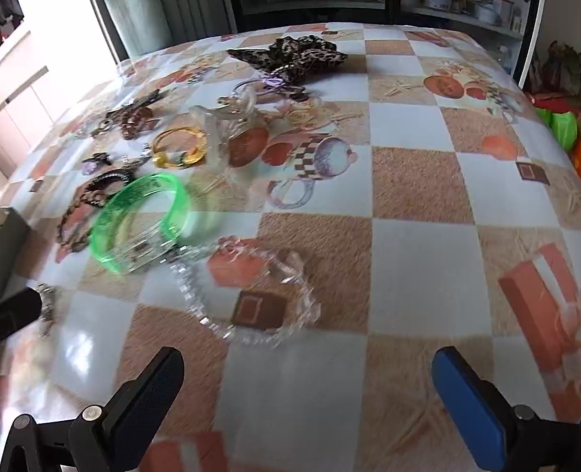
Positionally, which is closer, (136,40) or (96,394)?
(96,394)

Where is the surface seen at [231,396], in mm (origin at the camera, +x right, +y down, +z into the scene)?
(-28, 72, 118)

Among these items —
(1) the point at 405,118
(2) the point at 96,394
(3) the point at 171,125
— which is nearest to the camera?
(2) the point at 96,394

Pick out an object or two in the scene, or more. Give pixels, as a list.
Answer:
- green bangle (142, 222)
- clear bead bracelet (253, 299)

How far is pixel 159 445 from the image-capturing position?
0.105 metres

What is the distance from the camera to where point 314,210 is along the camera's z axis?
172 mm

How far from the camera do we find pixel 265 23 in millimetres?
761

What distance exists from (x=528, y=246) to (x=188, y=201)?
0.217 meters

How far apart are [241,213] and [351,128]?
0.359 ft

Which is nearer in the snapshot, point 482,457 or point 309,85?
point 482,457

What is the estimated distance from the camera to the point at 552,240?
12.7 cm

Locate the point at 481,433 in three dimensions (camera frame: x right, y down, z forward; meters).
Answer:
(0.054, 0.055, 0.056)

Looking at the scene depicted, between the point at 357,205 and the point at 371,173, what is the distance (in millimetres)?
30

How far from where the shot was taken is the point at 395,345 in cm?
12.0

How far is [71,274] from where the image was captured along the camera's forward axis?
0.177 m

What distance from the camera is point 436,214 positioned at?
0.156 meters

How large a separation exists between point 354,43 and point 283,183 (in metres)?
0.294

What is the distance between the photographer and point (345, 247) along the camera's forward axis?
0.154m
